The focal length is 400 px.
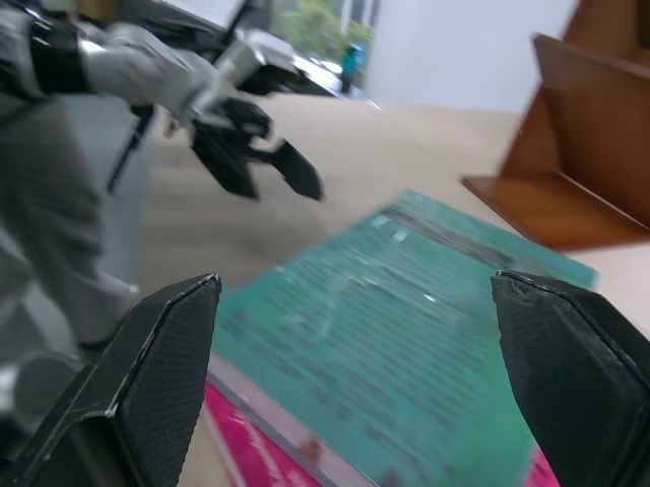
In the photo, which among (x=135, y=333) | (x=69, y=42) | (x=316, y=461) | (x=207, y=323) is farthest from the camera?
(x=69, y=42)

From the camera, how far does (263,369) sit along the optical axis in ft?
0.611

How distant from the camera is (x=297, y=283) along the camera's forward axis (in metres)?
0.238

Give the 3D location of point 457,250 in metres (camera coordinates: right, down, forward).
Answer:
(0.102, 0.005, 0.294)

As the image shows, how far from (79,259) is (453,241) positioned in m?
0.861

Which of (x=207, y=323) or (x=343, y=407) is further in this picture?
(x=343, y=407)

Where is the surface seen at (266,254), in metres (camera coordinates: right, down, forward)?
(-0.040, 0.009, 0.309)

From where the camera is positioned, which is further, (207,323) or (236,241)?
(236,241)

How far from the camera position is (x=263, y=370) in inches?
7.31

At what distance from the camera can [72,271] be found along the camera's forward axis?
880 mm

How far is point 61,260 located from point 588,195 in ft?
3.213

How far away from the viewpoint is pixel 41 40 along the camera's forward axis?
0.301 m

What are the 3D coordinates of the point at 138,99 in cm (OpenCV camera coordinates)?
(-15.0, -12.0, 33.2)

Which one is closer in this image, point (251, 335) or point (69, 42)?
point (251, 335)

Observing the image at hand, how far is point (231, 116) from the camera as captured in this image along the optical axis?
1.100 ft

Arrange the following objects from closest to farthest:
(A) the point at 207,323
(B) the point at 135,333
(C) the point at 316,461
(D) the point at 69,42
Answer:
(B) the point at 135,333
(A) the point at 207,323
(C) the point at 316,461
(D) the point at 69,42

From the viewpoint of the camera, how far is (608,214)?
0.482 metres

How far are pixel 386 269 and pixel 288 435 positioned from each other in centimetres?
12.3

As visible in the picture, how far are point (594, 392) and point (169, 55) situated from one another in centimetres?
35.5

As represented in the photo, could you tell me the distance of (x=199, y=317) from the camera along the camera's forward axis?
0.278 ft

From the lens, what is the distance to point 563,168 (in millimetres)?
559

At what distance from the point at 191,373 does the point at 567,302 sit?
7.3cm

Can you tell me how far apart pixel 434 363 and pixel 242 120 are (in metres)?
0.247
